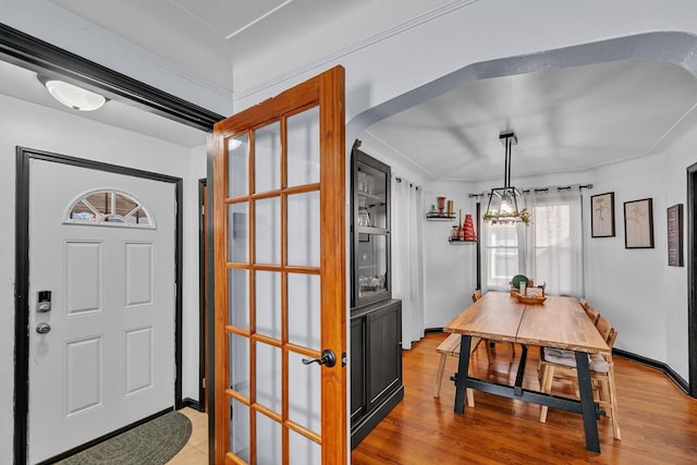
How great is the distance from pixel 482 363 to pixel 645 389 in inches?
58.0

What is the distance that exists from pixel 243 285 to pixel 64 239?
144 cm

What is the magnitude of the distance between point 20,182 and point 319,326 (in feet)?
6.86

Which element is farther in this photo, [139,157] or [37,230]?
[139,157]

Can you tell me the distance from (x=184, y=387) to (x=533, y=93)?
3.71m

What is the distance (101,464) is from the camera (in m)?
2.18

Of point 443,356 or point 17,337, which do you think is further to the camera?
point 443,356

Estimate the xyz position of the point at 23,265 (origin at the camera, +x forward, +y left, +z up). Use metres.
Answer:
(2.05, 2.00, -0.20)

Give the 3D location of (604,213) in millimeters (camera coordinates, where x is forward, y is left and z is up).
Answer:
(4469, -3446, 249)

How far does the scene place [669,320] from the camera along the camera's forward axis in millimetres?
3592

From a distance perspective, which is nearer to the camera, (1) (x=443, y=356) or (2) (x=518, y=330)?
(2) (x=518, y=330)

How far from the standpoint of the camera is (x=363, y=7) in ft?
5.01

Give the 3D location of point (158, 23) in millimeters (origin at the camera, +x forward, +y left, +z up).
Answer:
(1620, 926, 1019)

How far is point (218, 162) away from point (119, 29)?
717mm

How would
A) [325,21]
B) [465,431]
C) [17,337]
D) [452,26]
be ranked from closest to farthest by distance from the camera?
[452,26]
[325,21]
[17,337]
[465,431]

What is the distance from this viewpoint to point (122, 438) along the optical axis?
247 cm

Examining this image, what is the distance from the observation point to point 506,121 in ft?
9.59

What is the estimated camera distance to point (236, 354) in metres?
1.83

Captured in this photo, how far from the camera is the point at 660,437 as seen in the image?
95.8 inches

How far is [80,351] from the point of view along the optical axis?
2312 millimetres

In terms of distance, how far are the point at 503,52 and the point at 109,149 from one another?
2.70 m

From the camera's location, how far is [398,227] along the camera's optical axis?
4.32 m

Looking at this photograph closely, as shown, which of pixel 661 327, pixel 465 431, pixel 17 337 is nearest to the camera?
pixel 17 337
